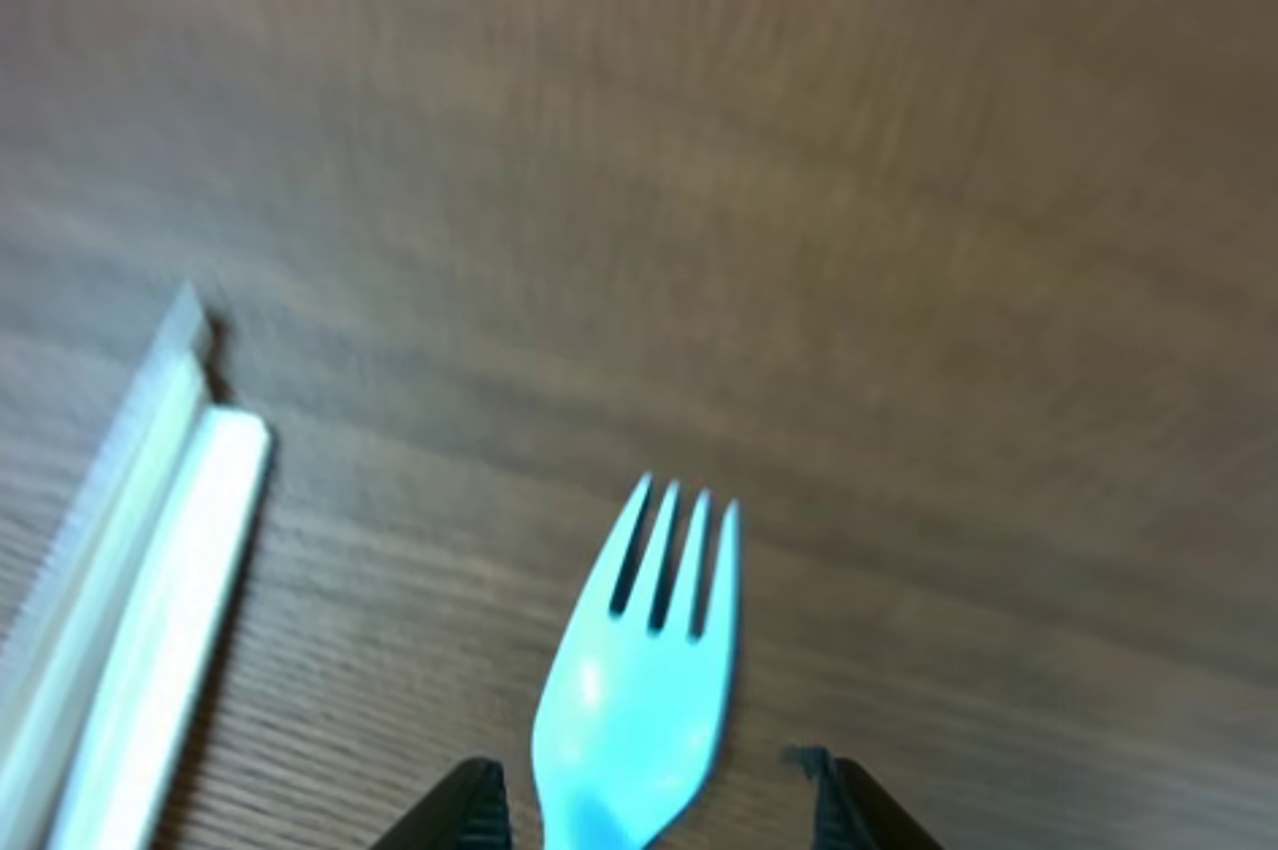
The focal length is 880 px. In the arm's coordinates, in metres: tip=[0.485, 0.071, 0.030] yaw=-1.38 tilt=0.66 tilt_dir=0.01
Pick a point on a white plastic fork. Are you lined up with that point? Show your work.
White plastic fork: at (632, 702)
Going straight down, the gripper lands at: (625, 760)
Error right in the image ≈ 0.001 m
Error up in the image ≈ 0.009 m
Image right, in the arm's axes = (cos(yaw), sin(yaw)) = (cos(-1.38), sin(-1.38)) = (0.190, -0.982)
Image up, in the arm's axes = (-sin(yaw), cos(yaw)) = (0.982, 0.190)
Move = error right * image right + error up * image up = 0.001 * (0.190, -0.982) + 0.009 * (0.982, 0.190) = (0.009, 0.001) m
Goal = tip + move = (0.485, 0.071) + (0.009, 0.001) = (0.494, 0.072) m
Distance to move = sqrt(0.009^2 + 0.001^2) = 0.009 m
Lined up (within 0.02 m)? 0.009 < 0.02, so yes
